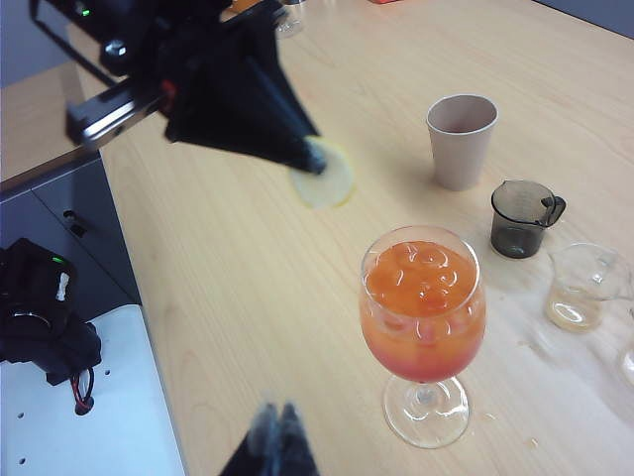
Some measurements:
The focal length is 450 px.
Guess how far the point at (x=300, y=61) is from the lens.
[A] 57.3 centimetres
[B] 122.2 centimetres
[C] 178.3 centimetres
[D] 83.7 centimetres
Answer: D
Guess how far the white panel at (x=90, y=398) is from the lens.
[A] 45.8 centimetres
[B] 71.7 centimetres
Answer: A
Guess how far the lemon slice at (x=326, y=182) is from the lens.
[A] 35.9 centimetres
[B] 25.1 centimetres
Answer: B
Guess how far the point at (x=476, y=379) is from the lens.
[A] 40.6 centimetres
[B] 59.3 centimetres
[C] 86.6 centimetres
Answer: A
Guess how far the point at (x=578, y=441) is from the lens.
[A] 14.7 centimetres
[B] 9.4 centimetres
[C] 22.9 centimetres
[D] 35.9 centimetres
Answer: D
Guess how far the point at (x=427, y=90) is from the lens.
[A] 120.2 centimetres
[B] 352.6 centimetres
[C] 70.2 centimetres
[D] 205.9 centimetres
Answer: C
